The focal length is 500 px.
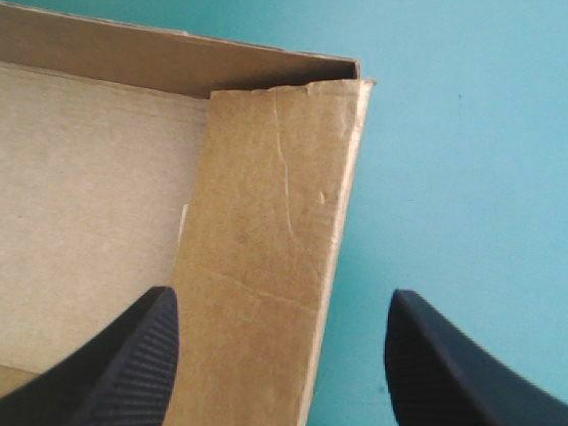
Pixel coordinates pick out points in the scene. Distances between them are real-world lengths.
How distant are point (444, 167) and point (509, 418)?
0.233 metres

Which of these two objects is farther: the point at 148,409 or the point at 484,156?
the point at 484,156

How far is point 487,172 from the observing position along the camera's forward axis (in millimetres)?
289

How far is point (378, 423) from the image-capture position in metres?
0.290

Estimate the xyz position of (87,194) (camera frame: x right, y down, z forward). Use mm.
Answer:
(-117, -11, 301)

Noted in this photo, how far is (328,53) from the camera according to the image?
29.5 cm

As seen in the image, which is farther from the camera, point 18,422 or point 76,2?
point 76,2

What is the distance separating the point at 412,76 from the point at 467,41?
3.6 centimetres

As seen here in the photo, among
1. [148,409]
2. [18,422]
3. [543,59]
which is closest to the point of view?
[18,422]

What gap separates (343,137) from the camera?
0.182 m

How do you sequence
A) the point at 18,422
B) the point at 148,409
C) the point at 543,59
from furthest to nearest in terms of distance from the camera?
the point at 543,59, the point at 148,409, the point at 18,422

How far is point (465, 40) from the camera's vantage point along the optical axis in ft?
0.949

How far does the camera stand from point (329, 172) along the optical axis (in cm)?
18.5

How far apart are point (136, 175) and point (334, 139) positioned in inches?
6.13

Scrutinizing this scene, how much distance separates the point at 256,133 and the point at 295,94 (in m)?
0.028

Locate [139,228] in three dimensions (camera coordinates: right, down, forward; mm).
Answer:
(-85, 9, 298)

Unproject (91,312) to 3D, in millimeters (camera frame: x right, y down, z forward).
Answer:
(-113, 58, 299)

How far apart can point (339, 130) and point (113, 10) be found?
0.197 m

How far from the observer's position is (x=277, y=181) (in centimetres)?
20.6

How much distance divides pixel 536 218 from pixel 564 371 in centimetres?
8.4

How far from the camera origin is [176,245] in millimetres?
296

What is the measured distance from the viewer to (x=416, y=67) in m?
0.291

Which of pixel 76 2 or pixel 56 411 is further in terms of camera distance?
pixel 76 2
